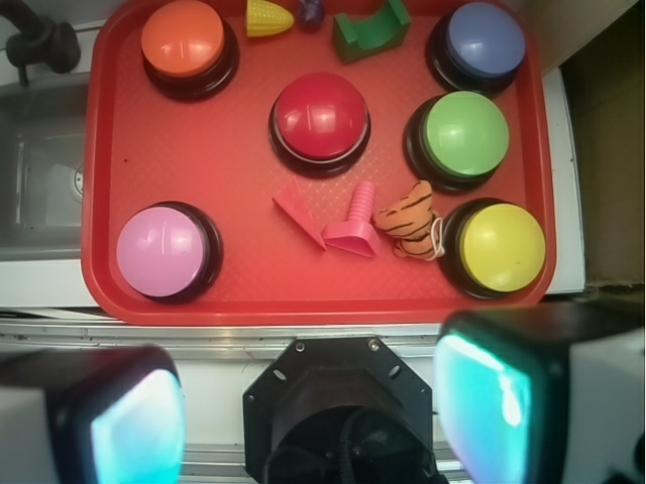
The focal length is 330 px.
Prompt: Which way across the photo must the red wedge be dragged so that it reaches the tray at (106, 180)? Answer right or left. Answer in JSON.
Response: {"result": "left"}

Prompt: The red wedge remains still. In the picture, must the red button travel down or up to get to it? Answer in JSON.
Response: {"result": "down"}

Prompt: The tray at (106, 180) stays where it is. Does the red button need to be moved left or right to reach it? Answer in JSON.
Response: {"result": "left"}

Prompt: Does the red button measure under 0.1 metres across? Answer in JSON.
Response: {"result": true}

